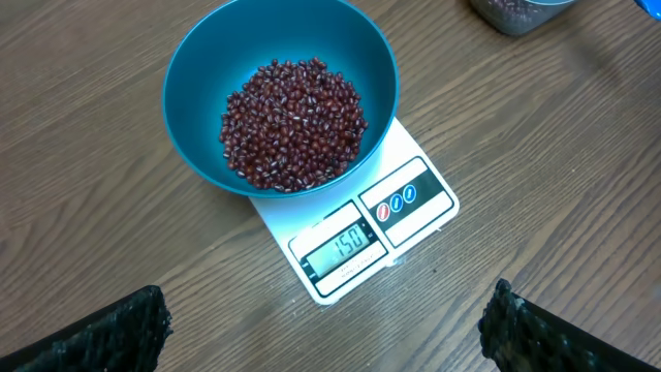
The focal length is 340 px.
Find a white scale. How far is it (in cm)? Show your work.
Location: (345, 227)
Edges: (285, 255), (429, 159)
Apparent size = √((429 − 285)² + (255 − 159)²) = 173 px
Actual size ≈ 15.3 cm
Depth = focal length × actual size / apparent size = 340 × 15.3 / 173 = 30.1 cm
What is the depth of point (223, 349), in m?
0.282
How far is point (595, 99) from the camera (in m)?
0.338
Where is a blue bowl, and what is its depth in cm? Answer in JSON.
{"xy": [255, 31], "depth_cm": 28.4}
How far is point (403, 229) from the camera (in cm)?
29.1
